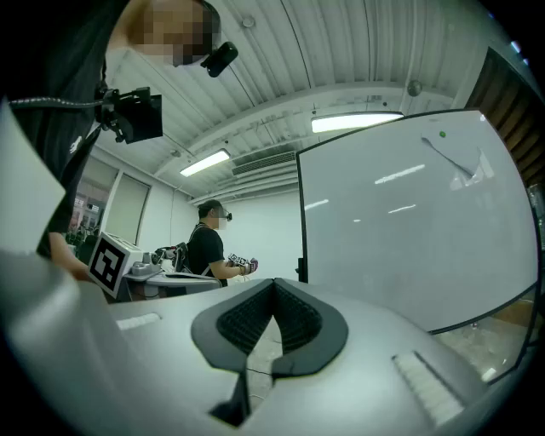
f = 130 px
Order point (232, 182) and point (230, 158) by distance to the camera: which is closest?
Point (230, 158)
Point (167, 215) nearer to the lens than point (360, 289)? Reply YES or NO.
NO
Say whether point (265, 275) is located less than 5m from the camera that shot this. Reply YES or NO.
YES
